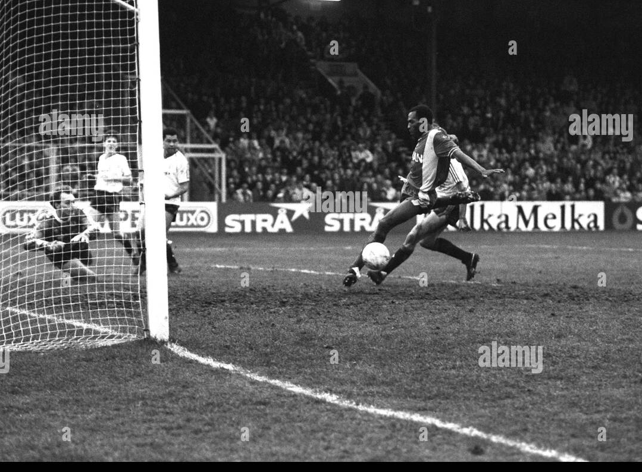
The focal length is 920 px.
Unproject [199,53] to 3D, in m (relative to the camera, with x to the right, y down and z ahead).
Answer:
(-4.13, -6.23, 31.30)

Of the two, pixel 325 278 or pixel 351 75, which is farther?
pixel 351 75

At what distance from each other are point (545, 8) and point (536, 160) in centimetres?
947

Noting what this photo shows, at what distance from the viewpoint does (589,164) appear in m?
31.7

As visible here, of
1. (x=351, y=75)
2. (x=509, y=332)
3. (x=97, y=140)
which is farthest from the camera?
(x=351, y=75)

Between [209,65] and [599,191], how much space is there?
546 inches

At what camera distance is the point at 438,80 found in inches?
1351

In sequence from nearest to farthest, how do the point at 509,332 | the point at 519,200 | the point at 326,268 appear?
1. the point at 509,332
2. the point at 326,268
3. the point at 519,200

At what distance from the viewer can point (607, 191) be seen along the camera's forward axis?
3093 cm

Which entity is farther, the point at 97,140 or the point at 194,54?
the point at 194,54

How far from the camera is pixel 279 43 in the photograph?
32.5 meters

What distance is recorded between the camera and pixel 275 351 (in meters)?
6.96

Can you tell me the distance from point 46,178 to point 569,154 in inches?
730

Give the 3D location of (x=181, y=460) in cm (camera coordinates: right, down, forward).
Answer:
(-64, 103, 424)

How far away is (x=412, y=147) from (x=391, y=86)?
9.96 feet

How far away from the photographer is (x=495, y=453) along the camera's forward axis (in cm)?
428

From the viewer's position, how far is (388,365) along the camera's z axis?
639cm

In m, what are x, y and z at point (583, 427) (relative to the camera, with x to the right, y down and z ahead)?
(1.36, 0.99, 4.73)

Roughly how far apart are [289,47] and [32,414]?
28.4m

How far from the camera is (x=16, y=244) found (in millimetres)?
13948

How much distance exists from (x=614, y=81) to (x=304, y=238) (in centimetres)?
1797

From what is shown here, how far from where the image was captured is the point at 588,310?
9.28 m
